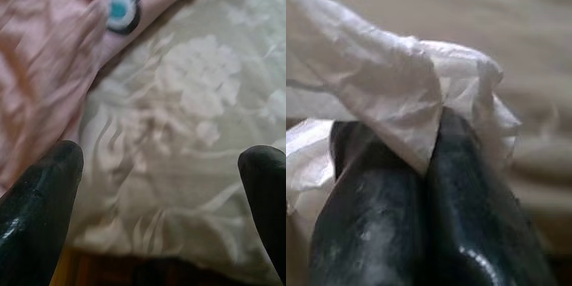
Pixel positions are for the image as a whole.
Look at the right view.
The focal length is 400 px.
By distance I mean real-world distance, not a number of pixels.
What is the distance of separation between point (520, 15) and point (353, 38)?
0.666ft

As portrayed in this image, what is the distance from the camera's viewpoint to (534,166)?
233 mm

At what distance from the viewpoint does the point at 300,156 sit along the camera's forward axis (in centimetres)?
11.7

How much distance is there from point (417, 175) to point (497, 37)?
0.195 meters

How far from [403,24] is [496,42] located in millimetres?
58

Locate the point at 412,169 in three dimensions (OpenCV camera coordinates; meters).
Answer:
(-0.003, 0.004, 0.062)

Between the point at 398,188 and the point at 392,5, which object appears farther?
the point at 392,5

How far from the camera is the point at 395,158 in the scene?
0.202 ft

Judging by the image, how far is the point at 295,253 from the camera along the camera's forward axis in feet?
0.721

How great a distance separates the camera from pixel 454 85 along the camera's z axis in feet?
0.303

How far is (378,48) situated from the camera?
0.215 feet

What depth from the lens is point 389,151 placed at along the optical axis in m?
0.063

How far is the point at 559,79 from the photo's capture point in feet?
0.787

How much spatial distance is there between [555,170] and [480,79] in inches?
5.87

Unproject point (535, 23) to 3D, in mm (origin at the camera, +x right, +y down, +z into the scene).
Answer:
(67, -76, 244)

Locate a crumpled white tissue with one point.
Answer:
(314, 61)

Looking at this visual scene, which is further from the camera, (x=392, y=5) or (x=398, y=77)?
(x=392, y=5)
